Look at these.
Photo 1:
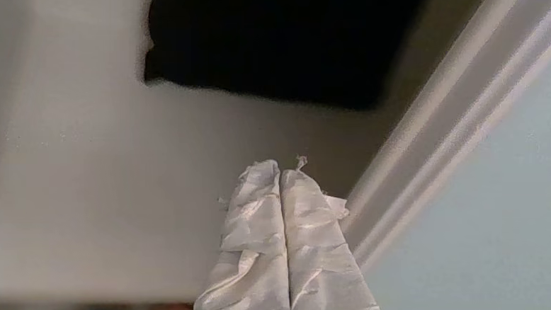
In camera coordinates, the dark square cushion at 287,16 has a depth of 745 mm.
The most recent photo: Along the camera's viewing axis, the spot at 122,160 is 568 mm out.
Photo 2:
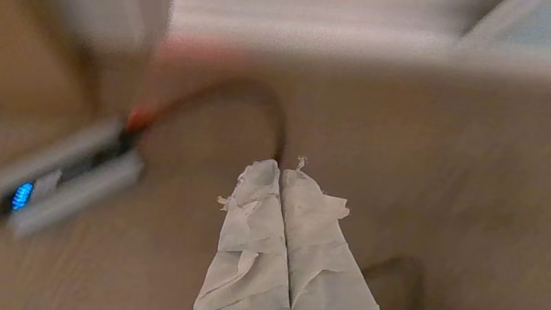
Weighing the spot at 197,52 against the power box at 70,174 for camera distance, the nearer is the power box at 70,174.
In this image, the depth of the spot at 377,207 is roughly 858 mm.
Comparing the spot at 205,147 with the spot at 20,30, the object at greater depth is the spot at 205,147.
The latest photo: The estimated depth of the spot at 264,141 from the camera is 847 mm.
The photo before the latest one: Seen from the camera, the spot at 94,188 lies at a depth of 519 mm.
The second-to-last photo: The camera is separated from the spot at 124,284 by 437 mm.
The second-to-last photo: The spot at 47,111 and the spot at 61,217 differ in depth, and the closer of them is the spot at 61,217.
